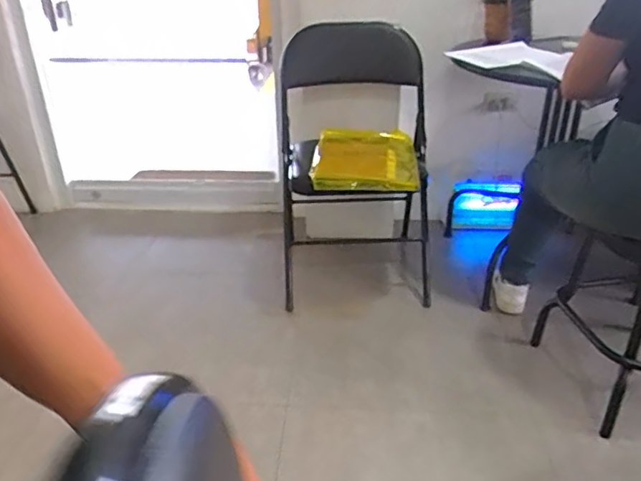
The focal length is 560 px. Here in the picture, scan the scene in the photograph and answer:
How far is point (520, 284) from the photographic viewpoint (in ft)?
5.092

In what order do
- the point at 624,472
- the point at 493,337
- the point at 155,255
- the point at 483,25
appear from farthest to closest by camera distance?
the point at 155,255 → the point at 483,25 → the point at 493,337 → the point at 624,472

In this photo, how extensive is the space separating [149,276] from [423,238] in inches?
38.05

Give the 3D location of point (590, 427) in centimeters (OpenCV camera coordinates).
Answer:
(59.9, 41.4, 124.0)

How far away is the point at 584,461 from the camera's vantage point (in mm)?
1176

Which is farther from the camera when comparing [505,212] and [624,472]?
[505,212]

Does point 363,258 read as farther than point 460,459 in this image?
Yes

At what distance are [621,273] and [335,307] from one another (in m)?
0.726

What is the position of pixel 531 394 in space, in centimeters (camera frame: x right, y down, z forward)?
(50.2, 36.6, 132.9)

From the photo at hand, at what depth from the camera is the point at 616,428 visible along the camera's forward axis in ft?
4.005

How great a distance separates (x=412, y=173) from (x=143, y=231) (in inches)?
44.72

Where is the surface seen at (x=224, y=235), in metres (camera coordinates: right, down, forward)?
(-0.354, -0.020, 2.070)

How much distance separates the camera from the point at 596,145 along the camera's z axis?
1219mm

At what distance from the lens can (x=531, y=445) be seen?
4.006ft

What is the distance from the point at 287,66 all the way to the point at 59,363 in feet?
5.299

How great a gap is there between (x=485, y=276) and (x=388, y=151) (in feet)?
1.620

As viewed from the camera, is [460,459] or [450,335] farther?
[450,335]

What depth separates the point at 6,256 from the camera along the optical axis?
0.377 meters

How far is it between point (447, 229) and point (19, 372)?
1868 millimetres

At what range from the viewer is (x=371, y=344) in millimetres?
1468

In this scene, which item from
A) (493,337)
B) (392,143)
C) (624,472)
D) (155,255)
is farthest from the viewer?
(155,255)

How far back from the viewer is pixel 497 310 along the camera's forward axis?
1.623 meters

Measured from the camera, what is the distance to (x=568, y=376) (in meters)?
1.385
